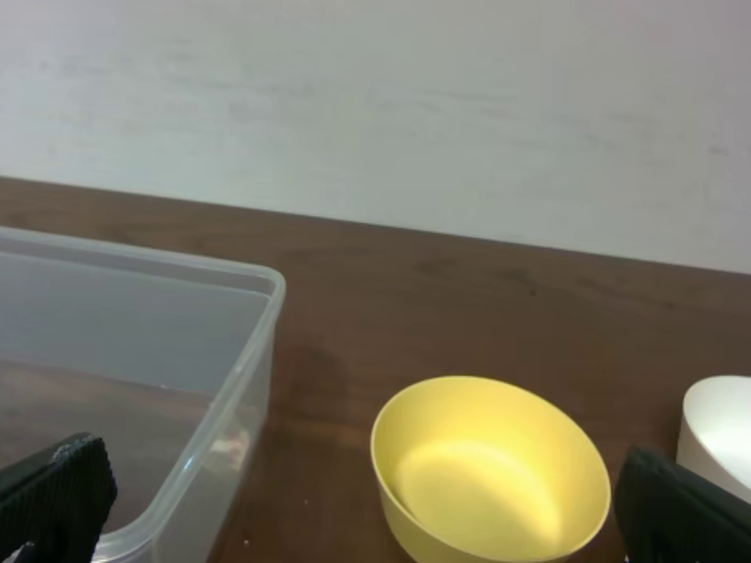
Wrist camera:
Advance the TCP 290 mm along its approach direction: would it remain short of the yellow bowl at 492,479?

no

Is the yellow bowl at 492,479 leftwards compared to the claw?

no

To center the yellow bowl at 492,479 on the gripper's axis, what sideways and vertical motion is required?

right by 78 mm / down by 155 mm

